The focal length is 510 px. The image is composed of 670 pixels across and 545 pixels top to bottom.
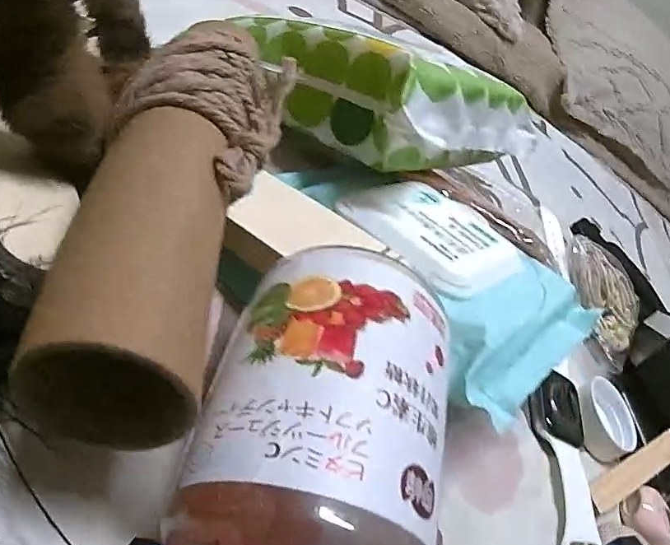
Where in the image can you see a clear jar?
(320, 426)

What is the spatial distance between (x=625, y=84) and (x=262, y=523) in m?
0.86

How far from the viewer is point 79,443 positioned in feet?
0.41

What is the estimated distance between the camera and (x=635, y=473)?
230 millimetres

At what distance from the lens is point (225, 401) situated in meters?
0.11

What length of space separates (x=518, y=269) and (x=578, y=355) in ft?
0.39

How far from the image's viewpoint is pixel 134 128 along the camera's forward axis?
0.14m

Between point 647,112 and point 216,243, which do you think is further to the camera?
point 647,112

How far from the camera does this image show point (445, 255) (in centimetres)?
19.3

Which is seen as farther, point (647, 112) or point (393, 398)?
point (647, 112)

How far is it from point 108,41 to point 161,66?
0.304 ft

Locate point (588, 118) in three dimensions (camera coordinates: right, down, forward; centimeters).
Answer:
(37.5, -25.7, 69.0)

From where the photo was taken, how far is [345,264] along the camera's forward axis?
13.0cm

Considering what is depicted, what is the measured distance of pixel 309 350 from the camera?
108 millimetres

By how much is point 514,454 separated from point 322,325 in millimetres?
149

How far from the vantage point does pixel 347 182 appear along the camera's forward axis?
22.9cm

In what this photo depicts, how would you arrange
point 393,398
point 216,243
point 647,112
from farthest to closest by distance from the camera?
point 647,112 → point 216,243 → point 393,398

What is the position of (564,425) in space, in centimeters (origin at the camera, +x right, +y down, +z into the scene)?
(11.9, 7.5, 23.5)

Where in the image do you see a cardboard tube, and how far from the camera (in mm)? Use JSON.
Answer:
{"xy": [131, 294], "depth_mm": 94}
